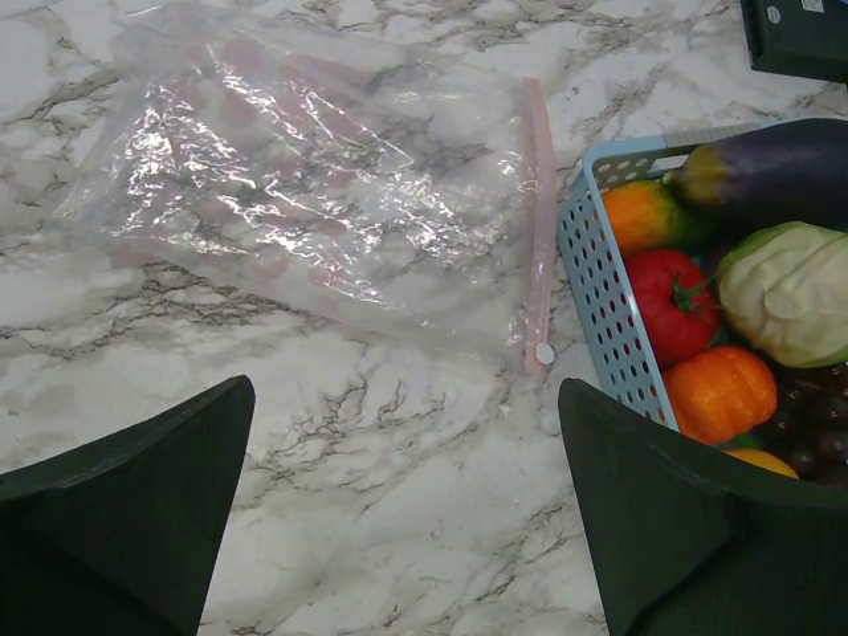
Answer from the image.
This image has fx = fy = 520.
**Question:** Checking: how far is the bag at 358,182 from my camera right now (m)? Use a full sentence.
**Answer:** In this image, the depth of the bag at 358,182 is roughly 0.401 m.

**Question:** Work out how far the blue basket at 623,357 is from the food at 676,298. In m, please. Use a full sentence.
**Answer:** The real-world distance between the blue basket at 623,357 and the food at 676,298 is approximately 0.051 m.

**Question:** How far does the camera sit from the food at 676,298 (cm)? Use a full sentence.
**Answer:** The estimated depth of the food at 676,298 from the camera is 33.5 cm.

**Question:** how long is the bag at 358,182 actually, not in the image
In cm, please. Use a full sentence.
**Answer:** The longest side of the bag at 358,182 is approximately 35.0 cm.

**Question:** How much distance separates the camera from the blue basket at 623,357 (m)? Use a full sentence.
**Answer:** Along the camera's viewing axis, the blue basket at 623,357 is 0.337 m out.

